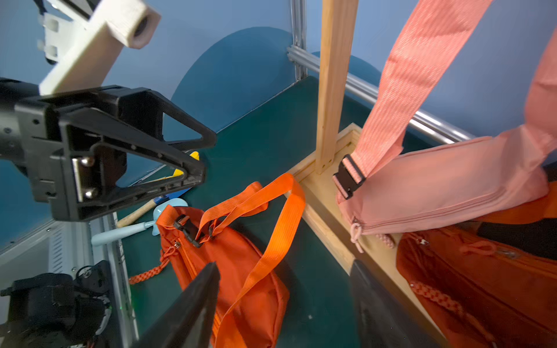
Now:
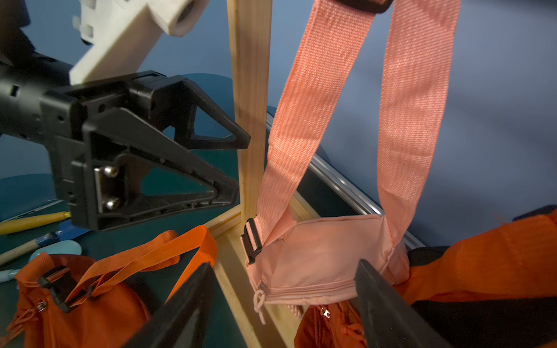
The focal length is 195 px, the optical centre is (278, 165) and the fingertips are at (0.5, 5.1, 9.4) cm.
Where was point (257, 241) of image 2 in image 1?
[360, 174]
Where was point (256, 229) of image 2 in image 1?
[355, 164]
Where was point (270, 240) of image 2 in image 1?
[373, 172]
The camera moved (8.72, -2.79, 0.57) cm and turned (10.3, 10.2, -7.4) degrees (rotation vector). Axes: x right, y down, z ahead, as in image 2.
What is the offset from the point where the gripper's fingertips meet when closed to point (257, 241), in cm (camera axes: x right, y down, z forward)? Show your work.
Same point in image 1: (360, 174)
Lens distortion: small
With the camera's turn undone = (360, 174) rotated by (-10.3, -10.2, 7.4) degrees = (319, 216)
Shift in x = 319 - 257 = 62 px
Pixels from centre = 319 - 278 = 41 px
Depth = (focal length · move right - pixels from centre · move ahead) / shift = (195 · 8.72 - 41 · 0.57) / 62 = (1700.4 - 23.37) / 62 = 1677.03 / 62 = 27.0 cm
Right of the camera ≈ -2.8 cm
Down from the camera ≈ 9.8 cm
Offset = (right, down, depth) - fingertips = (-2.8, 9.8, 27.0) - (0.5, 5.1, 9.4) = (-3.3, 4.7, 17.6) cm
Between the fingers? no
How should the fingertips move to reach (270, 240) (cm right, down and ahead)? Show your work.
Same point in image 1: (373, 172)
Lens distortion: small
With the camera's turn undone = (373, 172) rotated by (-10.3, -10.2, 7.4) degrees = (331, 216)
Shift in x = 331 - 270 = 61 px
Pixels from centre = 331 - 278 = 53 px
Depth = (focal length · move right - pixels from centre · move ahead) / shift = (195 · 8.72 - 53 · 0.57) / 61 = (1700.4 - 30.21) / 61 = 1670.19 / 61 = 27.4 cm
Right of the camera ≈ -1.0 cm
Down from the camera ≈ 9.8 cm
Offset = (right, down, depth) - fingertips = (-1.0, 9.8, 27.4) - (0.5, 5.1, 9.4) = (-1.5, 4.7, 18.0) cm
Between the fingers? no
